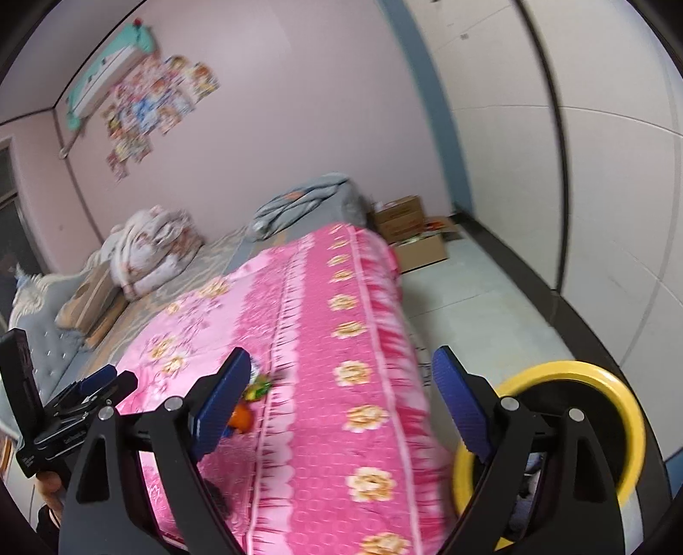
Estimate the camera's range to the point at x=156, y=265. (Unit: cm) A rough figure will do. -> 137 cm
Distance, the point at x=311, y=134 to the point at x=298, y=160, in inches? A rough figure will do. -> 7 in
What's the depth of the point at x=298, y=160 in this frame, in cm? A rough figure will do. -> 157 cm
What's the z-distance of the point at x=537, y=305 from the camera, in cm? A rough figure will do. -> 90 cm
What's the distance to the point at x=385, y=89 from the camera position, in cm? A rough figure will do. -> 131 cm
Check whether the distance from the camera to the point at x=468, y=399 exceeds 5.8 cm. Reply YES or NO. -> YES
